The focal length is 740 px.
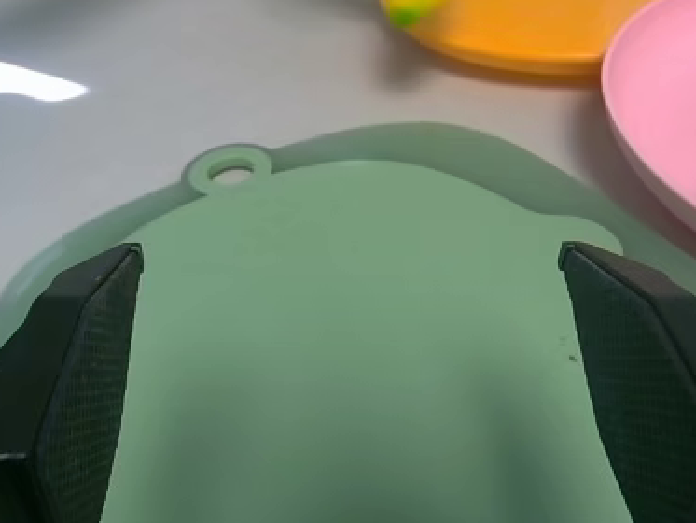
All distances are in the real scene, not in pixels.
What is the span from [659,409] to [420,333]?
0.14 m

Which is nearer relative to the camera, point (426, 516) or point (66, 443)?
point (66, 443)

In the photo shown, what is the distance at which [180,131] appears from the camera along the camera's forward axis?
1.131 ft

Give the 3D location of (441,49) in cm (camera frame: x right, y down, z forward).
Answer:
(4.7, -10.7, 37.0)

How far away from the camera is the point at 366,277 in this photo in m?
0.26

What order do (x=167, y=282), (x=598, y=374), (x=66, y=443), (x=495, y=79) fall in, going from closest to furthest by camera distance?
(x=66, y=443) < (x=598, y=374) < (x=167, y=282) < (x=495, y=79)

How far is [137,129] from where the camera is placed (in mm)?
349

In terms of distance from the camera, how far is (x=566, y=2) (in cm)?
40.6

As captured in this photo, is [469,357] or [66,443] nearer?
[66,443]

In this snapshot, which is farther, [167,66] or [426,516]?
[167,66]

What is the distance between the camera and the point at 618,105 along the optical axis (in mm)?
287

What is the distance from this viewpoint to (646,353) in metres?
0.10

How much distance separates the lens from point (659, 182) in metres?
0.25

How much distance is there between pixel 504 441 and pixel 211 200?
151mm

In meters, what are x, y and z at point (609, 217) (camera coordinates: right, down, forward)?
(0.095, -0.016, 0.274)

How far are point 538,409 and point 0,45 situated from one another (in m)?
0.39

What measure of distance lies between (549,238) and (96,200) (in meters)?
0.18

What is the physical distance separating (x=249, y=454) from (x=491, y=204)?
135 millimetres

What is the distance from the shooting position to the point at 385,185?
29.7 centimetres

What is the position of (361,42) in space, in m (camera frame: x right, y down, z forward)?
(0.007, -0.121, 0.402)

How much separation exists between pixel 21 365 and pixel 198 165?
23.6 cm

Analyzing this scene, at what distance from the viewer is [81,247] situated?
27.9 centimetres

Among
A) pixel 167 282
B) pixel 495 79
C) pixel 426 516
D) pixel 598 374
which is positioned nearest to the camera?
pixel 598 374
